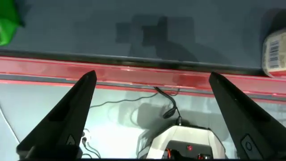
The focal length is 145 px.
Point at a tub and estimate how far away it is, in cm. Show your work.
Position in the image: (273, 52)
Endpoints: (273, 32), (273, 77)
Apparent size = 77 - 32 = 45 px
Real size ≈ 4.9 cm
Distance from the camera = focal length · real size / apparent size = 145 · 4.9 / 45 = 15.8 cm
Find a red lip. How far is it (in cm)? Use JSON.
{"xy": [147, 73], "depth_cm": 17.8}
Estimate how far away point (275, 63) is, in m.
0.150
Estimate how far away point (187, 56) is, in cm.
17.1
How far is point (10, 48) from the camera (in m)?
0.171
